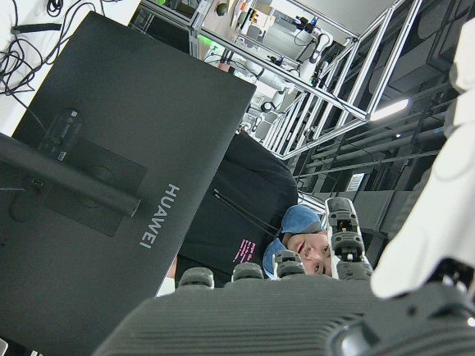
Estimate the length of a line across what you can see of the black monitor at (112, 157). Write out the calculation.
True size ≈ 52.4 cm
Opposite edges: (23, 345), (166, 45)
Apparent size = √((166 - 23)² + (345 - 45)²) = 332 px
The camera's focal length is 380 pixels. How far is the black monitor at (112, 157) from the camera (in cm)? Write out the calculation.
Distance = focal length × true size / apparent size = 380 × 52.4 / 332 = 60.0 cm
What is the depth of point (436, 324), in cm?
7.5
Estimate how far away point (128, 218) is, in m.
0.60
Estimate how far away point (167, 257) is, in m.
0.61
